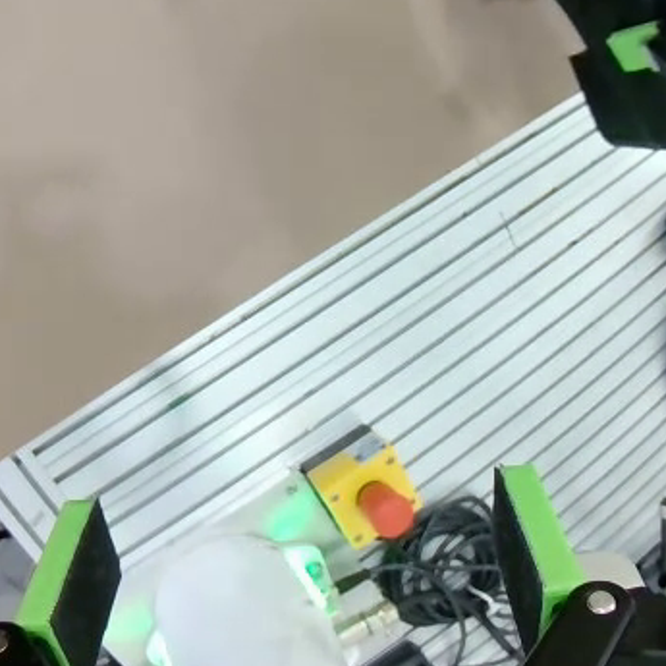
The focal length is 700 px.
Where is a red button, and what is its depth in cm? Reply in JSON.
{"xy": [390, 512], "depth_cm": 54.6}
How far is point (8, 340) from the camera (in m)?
0.39
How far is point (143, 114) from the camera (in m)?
0.40
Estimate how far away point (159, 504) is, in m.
0.59
